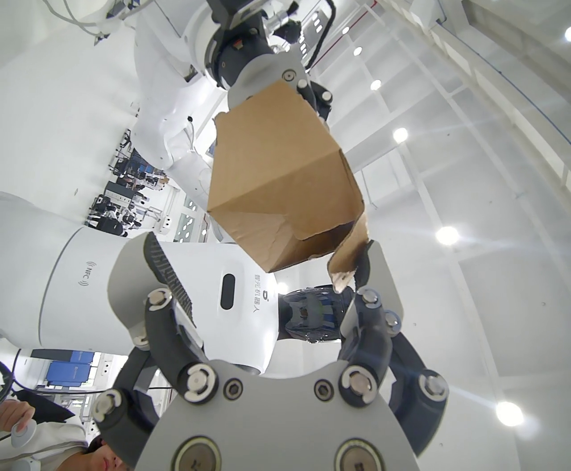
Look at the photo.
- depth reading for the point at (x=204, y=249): 0.45 metres
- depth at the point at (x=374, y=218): 4.59 metres
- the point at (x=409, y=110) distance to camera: 4.51 metres
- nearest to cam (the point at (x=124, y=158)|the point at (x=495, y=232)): The point at (x=495, y=232)
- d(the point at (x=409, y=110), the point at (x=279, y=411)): 6.06 metres
